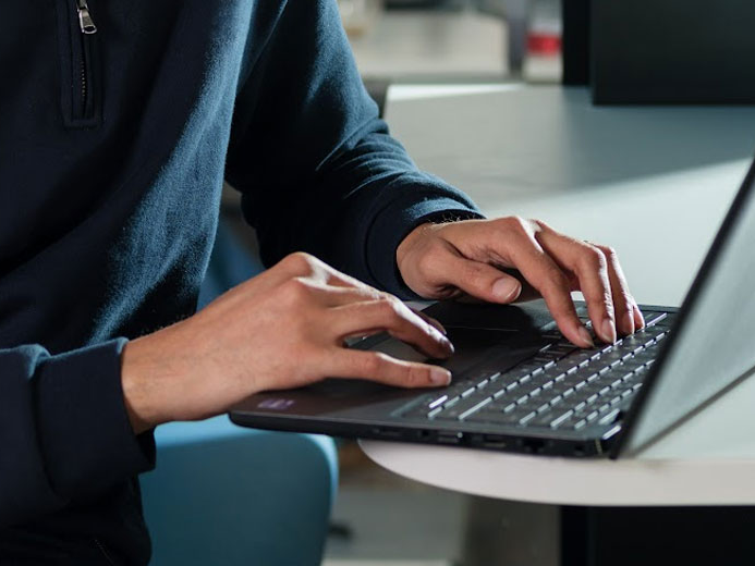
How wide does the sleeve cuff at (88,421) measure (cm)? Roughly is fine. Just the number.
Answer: 8
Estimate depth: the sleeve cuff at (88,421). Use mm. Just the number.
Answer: 1343
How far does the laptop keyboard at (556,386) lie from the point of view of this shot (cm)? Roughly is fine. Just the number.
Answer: 134
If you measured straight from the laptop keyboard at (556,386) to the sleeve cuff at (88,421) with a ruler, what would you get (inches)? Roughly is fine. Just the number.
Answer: 10
